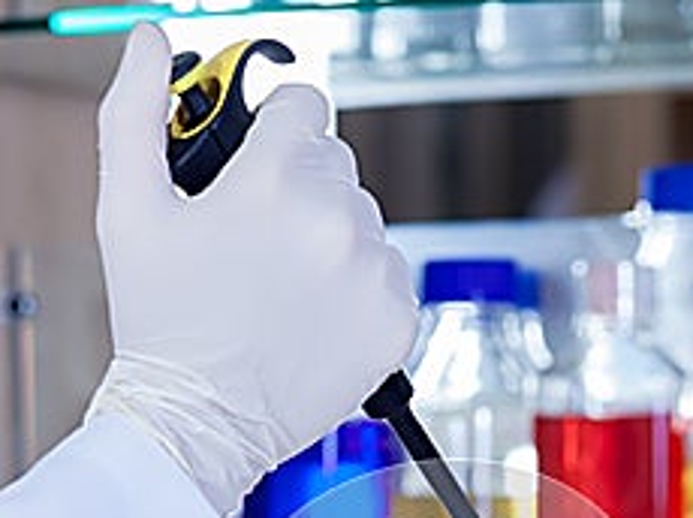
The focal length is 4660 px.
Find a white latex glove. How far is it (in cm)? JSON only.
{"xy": [242, 284], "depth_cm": 159.1}
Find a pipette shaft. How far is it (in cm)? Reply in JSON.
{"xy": [393, 402], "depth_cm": 166.7}
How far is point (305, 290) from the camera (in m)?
1.591
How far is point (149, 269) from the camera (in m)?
1.604
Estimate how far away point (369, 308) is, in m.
1.596
